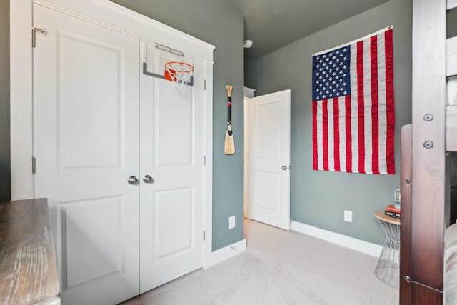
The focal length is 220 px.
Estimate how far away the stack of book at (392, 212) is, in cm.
203.5
